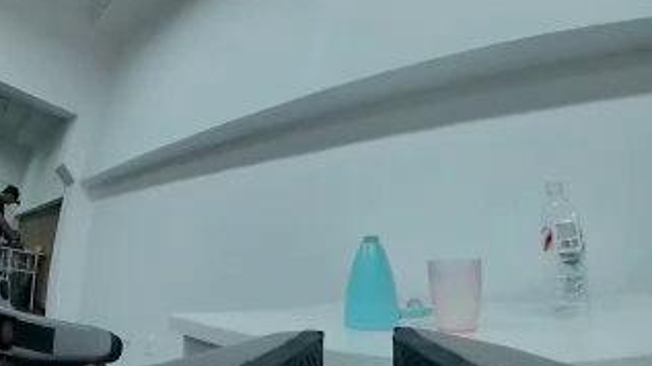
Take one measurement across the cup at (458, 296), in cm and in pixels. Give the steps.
True span ≈ 6.9 cm
Opposite edges: (430, 296), (482, 296)
Apparent span = 482 - 430 = 52 px
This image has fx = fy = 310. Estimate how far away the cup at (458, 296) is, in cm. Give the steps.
Distance from the camera = focal length * true span / apparent span = 310 * 6.9 / 52 = 41.1 cm
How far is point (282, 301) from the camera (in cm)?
113.9
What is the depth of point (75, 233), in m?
2.33
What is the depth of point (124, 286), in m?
1.79
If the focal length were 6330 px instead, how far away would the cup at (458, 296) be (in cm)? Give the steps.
Distance from the camera = focal length * true span / apparent span = 6330 * 6.9 / 52 = 839.9 cm
